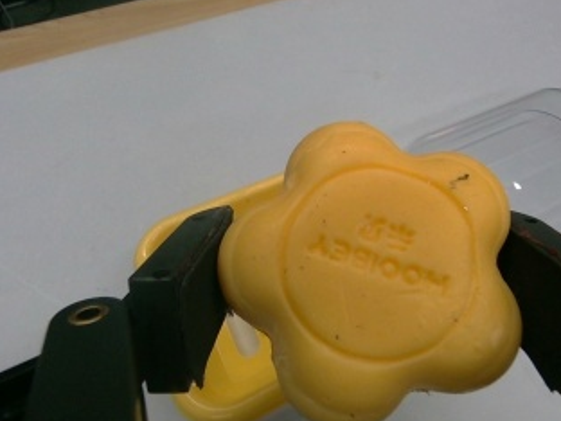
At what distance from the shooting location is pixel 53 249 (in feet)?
0.717

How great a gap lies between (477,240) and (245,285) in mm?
41

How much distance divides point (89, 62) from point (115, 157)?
0.101 meters

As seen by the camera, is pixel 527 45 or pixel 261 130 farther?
pixel 527 45

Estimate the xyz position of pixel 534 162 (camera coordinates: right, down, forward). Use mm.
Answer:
(159, -30, 228)

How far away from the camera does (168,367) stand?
0.229 feet

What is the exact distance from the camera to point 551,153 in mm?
231

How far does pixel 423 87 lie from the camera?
0.270 meters

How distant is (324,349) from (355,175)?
0.095 feet

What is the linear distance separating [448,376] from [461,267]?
0.71 inches

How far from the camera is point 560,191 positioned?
21.6 cm

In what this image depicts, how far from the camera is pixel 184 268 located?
0.231 ft

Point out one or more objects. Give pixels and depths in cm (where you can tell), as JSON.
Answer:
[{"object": "yellow soap dish", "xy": [159, 241]}, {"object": "yellow flower-shaped soap", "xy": [380, 272], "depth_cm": 6.2}, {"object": "clear plastic lid", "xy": [542, 161]}]

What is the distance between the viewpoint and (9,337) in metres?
0.195

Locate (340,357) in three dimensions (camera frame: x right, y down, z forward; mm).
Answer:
(10, 23, 61)

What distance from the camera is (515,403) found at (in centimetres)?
16.0

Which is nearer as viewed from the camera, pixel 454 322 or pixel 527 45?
pixel 454 322

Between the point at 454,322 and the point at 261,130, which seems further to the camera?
the point at 261,130
